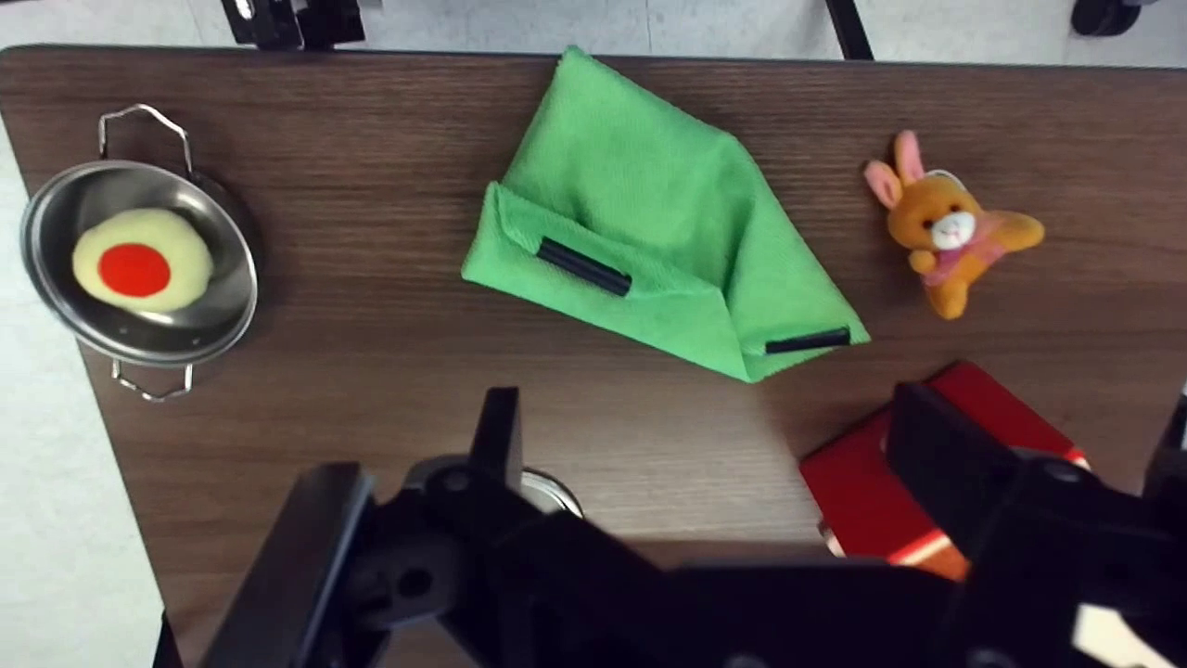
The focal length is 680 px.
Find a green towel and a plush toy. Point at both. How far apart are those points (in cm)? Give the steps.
Green towel: pixel (648, 212), depth: about 32.8 cm
Plush toy: pixel (955, 231), depth: about 30.1 cm
Difference in the image plane: about 13.4 cm
Depth difference = 32.8 - 30.1 = 2.7 cm
Straight-line distance = sqrt(difference in the image plane^2 + depth difference^2) = sqrt(13.4^2 + 2.7^2) = 13.7 cm
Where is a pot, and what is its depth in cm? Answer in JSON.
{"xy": [138, 260], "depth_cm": 32.2}
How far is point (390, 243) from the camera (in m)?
0.345
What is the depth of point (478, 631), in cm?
10.7
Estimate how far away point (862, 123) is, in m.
0.330
